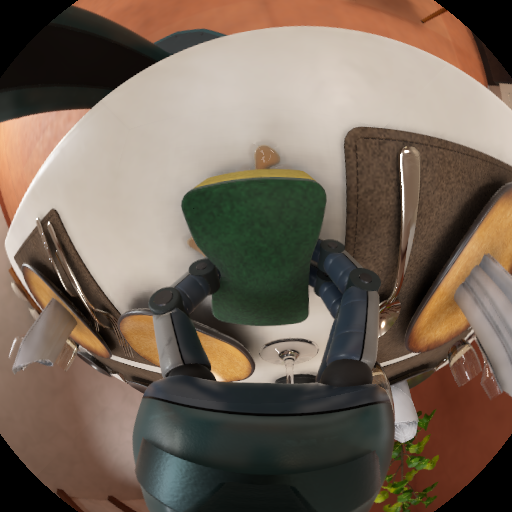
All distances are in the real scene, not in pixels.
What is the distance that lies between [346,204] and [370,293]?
0.064 metres

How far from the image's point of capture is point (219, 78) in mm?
68

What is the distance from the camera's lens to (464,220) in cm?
9.1

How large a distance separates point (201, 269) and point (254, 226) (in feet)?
0.124

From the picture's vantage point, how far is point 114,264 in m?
0.148

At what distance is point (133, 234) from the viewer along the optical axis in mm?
127

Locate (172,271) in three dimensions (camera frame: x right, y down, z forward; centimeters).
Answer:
(-7.0, 1.3, 14.6)

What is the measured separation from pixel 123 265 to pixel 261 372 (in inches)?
9.56

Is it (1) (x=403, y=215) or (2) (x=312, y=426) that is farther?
(1) (x=403, y=215)

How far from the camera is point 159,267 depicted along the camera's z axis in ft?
0.474

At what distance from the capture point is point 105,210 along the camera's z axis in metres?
0.116

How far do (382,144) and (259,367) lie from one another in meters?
0.289

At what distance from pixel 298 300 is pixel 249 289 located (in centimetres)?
3.1

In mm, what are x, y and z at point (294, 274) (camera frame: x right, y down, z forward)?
(21, 10, 99)

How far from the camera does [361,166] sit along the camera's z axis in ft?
0.289

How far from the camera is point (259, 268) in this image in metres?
0.095

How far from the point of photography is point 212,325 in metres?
0.185

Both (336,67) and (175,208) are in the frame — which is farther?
(175,208)

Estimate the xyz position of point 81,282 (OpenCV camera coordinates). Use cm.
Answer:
(-22.9, 3.5, 17.0)

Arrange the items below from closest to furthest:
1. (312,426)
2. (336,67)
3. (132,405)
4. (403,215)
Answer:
(312,426) < (336,67) < (403,215) < (132,405)

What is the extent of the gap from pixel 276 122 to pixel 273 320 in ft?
0.395

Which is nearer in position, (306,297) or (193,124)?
(193,124)

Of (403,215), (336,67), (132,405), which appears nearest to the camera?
(336,67)
